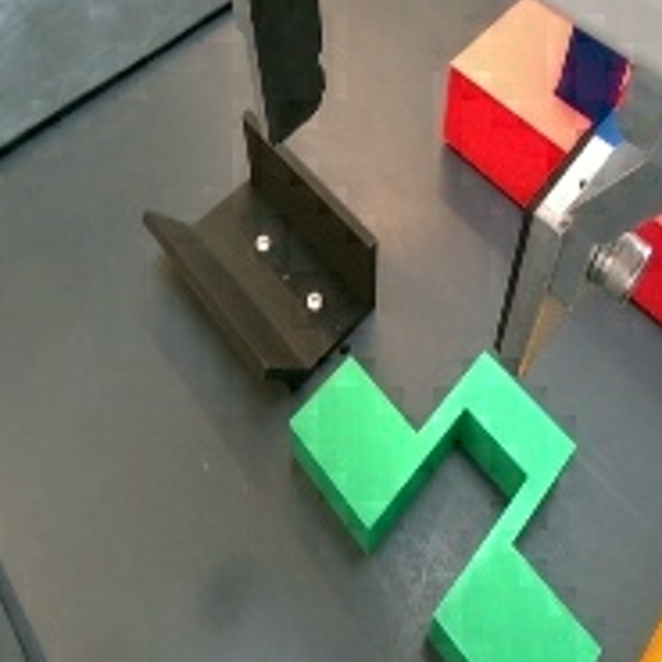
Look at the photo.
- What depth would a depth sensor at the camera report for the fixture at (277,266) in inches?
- It's 14.4 inches away.
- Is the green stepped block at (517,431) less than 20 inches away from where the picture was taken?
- yes
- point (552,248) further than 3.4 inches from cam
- yes
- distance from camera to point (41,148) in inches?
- About 17.1 inches from the camera.
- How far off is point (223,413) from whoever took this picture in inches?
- Roughly 13.0 inches from the viewpoint.
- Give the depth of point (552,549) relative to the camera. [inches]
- About 11.3 inches.
